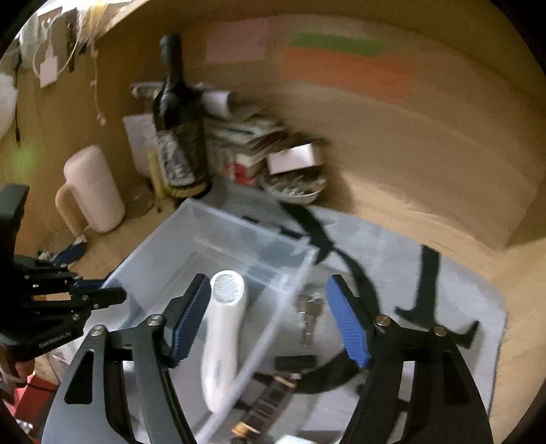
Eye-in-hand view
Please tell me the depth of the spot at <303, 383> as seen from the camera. 16.4 centimetres
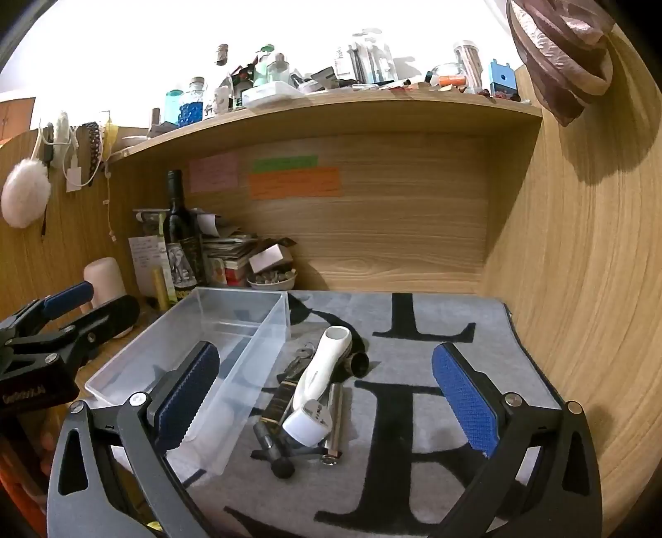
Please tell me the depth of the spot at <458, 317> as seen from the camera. 39.5 centimetres
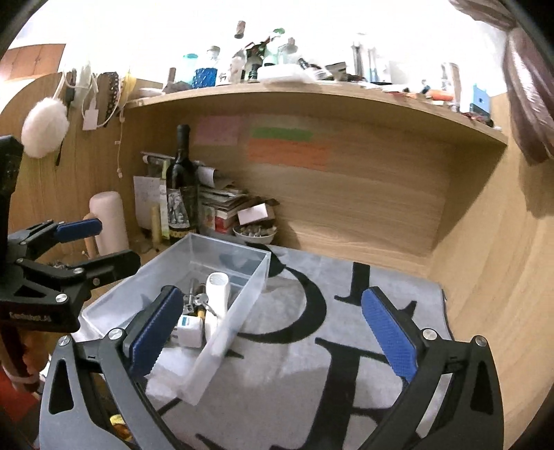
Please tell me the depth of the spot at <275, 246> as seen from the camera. 49.5 centimetres
